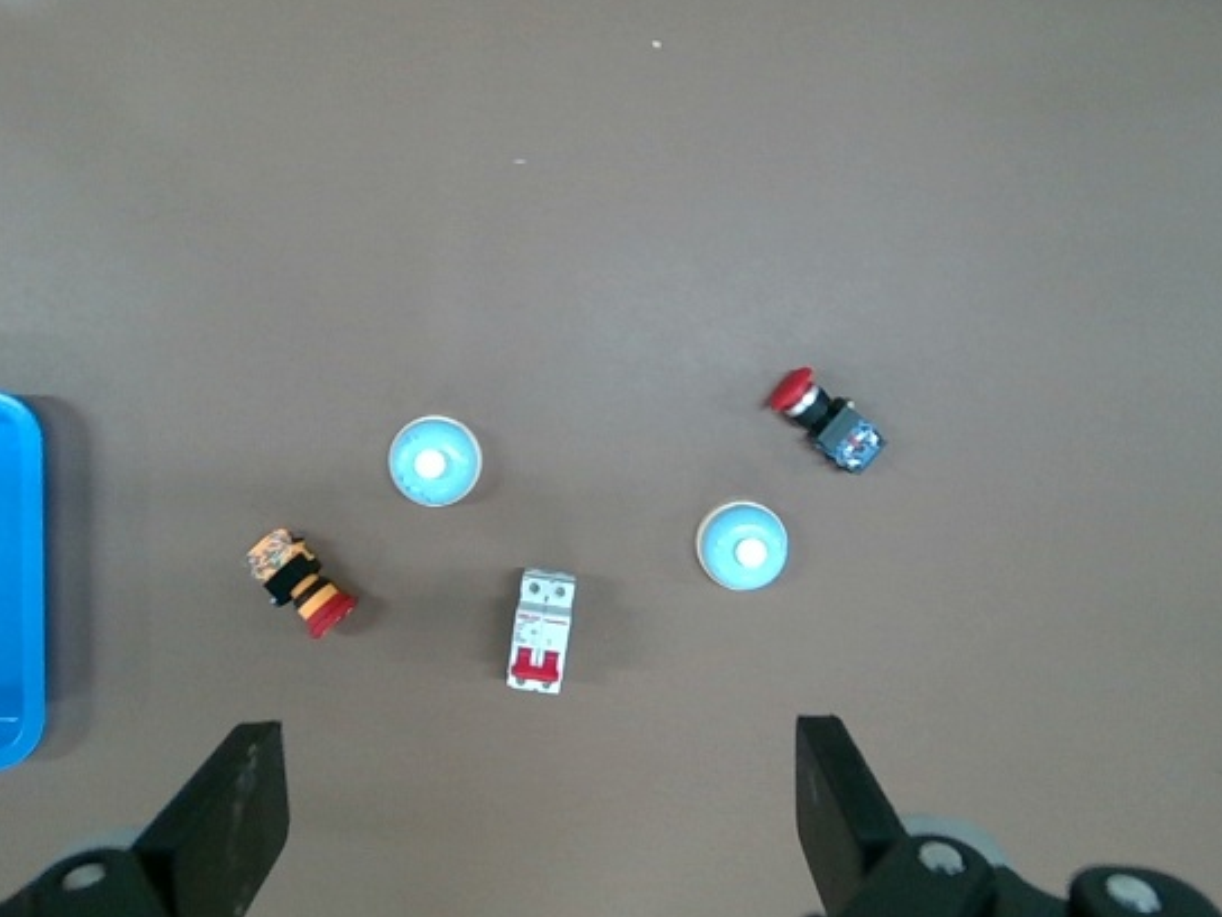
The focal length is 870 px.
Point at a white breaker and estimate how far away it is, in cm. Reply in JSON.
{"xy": [543, 606], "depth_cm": 57.6}
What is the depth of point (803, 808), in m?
0.140
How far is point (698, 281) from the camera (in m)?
0.620
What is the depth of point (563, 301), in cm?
62.0
